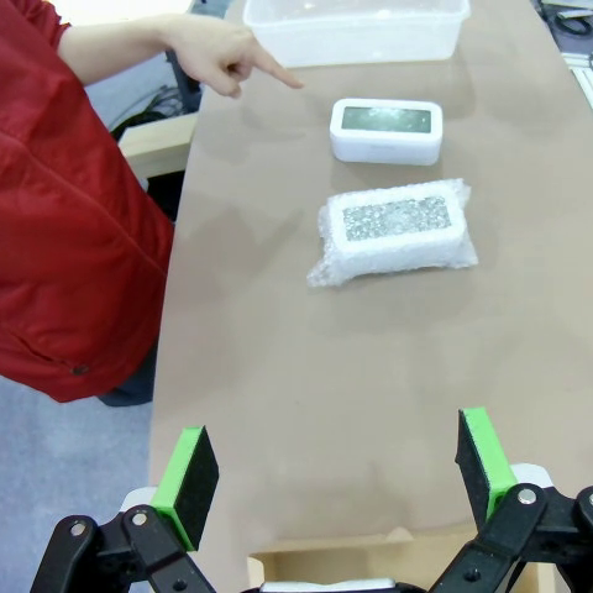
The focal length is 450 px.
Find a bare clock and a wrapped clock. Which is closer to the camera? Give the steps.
Bare clock: at (387, 131), depth ≈ 50.9 cm
Wrapped clock: at (397, 231), depth ≈ 44.7 cm
Compare the depths: 44.7 < 50.9
Closer to the camera: wrapped clock
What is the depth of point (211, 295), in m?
0.50
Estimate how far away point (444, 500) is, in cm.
39.5
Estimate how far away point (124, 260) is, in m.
0.53
